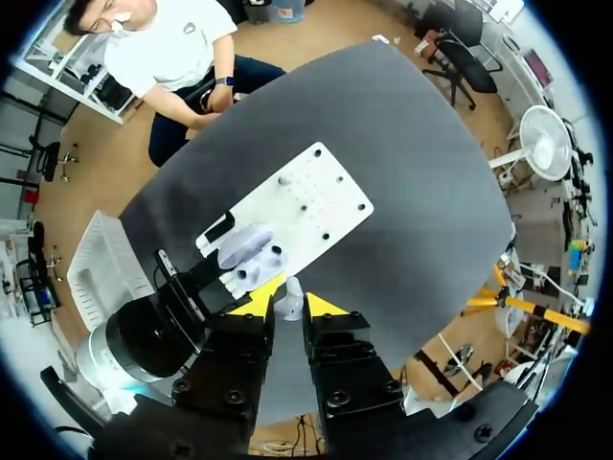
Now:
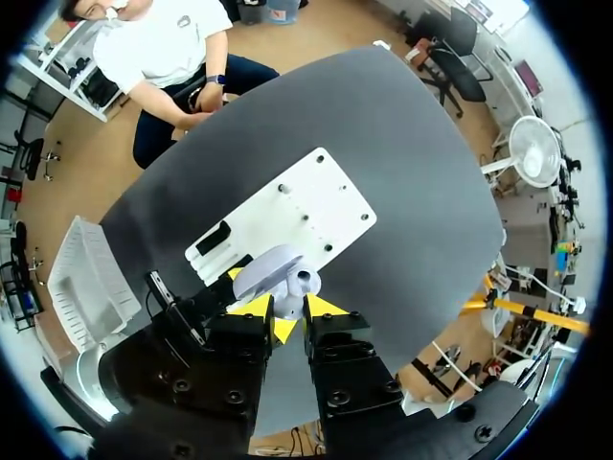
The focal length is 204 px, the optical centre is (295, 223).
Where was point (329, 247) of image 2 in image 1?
[327, 236]
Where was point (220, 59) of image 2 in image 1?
[228, 62]
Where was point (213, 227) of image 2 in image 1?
[220, 218]
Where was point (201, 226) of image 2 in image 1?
[210, 218]
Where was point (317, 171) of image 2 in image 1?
[315, 164]
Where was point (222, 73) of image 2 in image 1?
[230, 75]
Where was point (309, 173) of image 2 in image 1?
[307, 167]
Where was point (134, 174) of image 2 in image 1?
[150, 172]
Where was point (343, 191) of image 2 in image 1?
[340, 182]
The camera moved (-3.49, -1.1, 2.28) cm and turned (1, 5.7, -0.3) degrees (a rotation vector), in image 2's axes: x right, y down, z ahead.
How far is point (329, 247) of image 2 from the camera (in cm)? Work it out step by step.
Same point in image 1: (327, 236)
Lens distortion: small
With the camera's turn undone = (327, 236) rotated by (-1, -5.7, 0.3) degrees = (306, 240)
Parallax in x = 306 − 329 = -23 px
Pixels from centre = 306 − 295 = 11 px
Depth = (focal length × move right − pixels from centre × move ahead) / parallax = (204 × (-3.49) − 11 × 2.28) / (-23) = (-711.96 − 25.08) / (-23) = -737.04 / (-23) = 32.0 cm
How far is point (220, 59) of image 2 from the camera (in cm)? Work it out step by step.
Same point in image 1: (228, 62)
Lens distortion: too large to triangulate
Depth ≈ 48.5 cm
